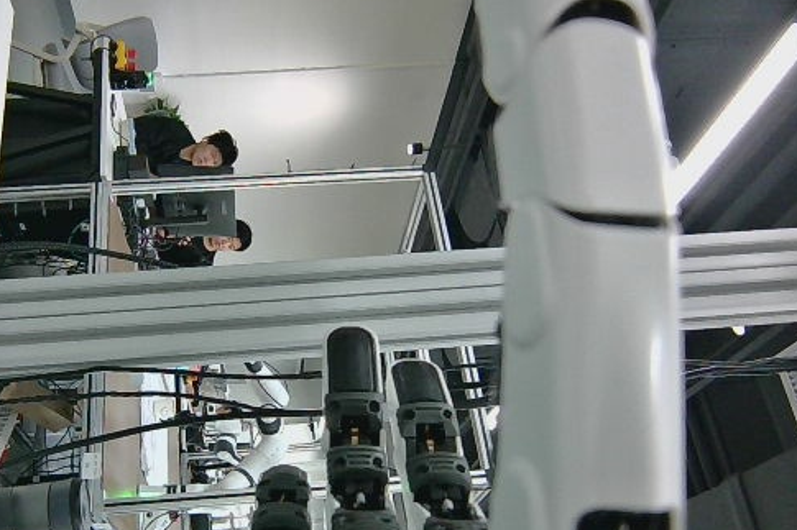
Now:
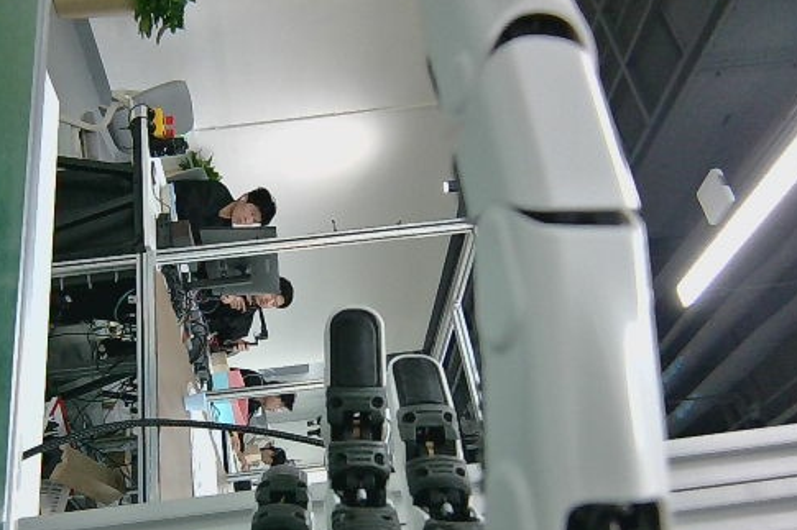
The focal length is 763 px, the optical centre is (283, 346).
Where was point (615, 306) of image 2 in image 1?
moved
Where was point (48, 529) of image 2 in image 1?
out of view
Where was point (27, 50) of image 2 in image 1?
out of view
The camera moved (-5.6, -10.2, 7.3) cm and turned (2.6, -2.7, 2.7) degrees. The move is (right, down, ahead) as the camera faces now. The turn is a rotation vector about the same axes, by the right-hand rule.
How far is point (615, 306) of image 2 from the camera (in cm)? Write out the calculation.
In image 1: it moved, so can't triangulate
Estimated depth ≈ 10.3 cm
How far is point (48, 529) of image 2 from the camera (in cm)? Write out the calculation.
In image 1: out of view, so can't triangulate
Estimated depth ≈ 42.8 cm
